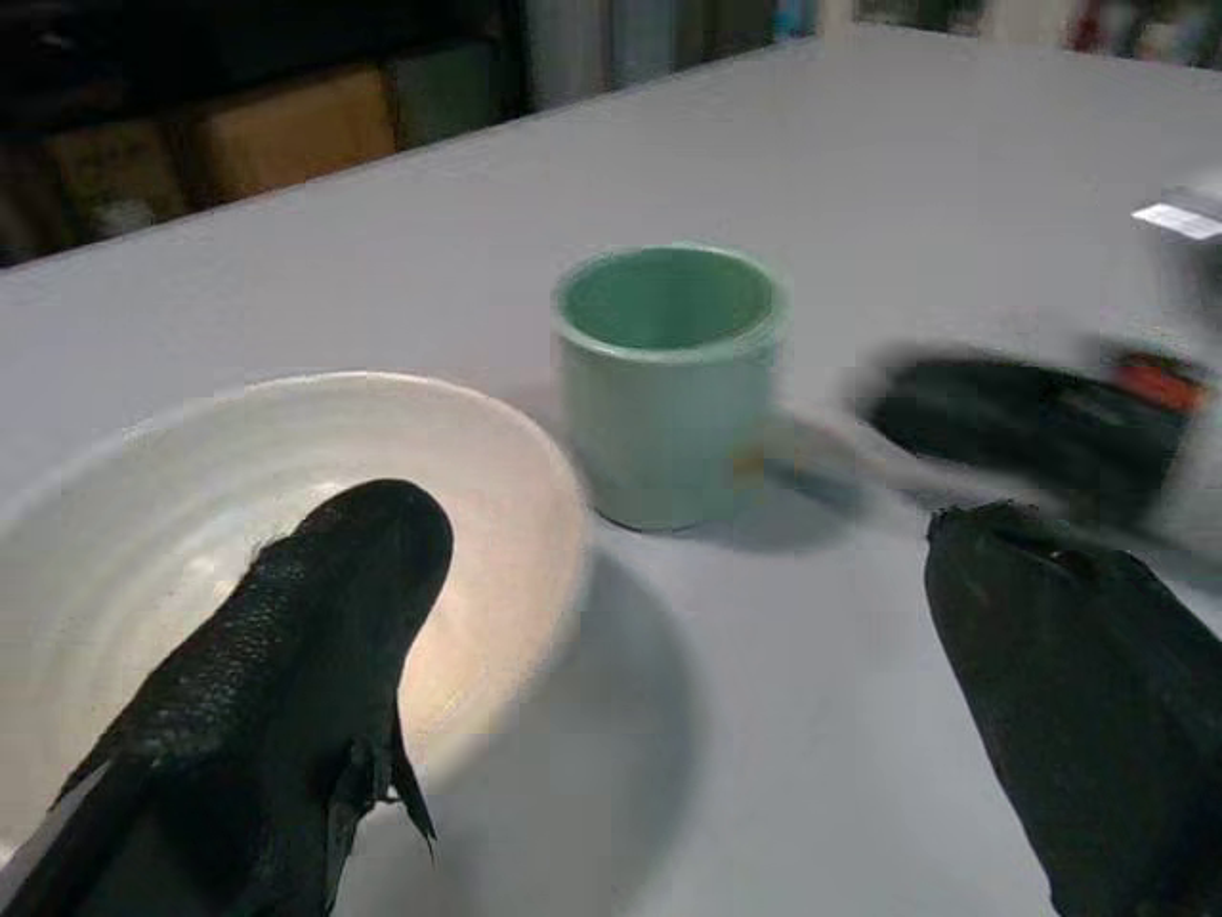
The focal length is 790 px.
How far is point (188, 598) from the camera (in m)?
0.231
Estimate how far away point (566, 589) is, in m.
0.190
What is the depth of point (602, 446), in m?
0.264
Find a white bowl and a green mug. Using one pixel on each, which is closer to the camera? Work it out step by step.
White bowl: pixel (125, 549), depth ~ 22.6 cm
Green mug: pixel (669, 333), depth ~ 30.5 cm
Compare the depths: 22.6 < 30.5
Closer: white bowl
